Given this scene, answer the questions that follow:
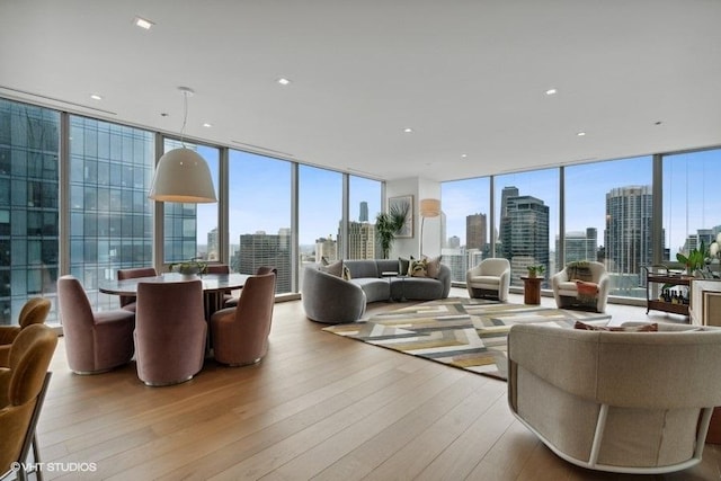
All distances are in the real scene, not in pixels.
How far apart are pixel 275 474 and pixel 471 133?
15.4 ft

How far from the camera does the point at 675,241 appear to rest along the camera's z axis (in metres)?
5.81

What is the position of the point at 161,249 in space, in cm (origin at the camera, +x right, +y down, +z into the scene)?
(-288, 13, 487)

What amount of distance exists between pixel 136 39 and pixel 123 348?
2.65 meters

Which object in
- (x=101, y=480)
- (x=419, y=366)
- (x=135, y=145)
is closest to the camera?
(x=101, y=480)

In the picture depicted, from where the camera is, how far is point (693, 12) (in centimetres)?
228

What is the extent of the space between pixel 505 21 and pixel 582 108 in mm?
2181

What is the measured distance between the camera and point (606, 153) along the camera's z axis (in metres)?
5.89

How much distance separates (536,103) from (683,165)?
4.09 metres

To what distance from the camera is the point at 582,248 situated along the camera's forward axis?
6.77 meters

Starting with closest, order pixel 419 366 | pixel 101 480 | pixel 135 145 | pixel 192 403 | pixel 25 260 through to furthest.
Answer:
pixel 101 480 < pixel 192 403 < pixel 419 366 < pixel 25 260 < pixel 135 145

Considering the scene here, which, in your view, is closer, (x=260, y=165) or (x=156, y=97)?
(x=156, y=97)

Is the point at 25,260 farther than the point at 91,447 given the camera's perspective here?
Yes

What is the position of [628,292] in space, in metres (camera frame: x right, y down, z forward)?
(5.04, 0.98, 6.33)

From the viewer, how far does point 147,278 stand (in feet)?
12.2

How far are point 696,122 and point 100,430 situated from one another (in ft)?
22.5

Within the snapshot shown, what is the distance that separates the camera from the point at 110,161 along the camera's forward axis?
4.57 m

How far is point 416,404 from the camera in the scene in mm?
2438

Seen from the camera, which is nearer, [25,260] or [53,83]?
[53,83]

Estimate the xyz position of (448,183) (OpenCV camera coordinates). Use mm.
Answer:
(2304, -1497, 8758)

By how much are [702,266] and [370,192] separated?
6179 millimetres

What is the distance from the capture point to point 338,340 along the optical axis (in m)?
4.00

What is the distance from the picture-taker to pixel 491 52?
110 inches
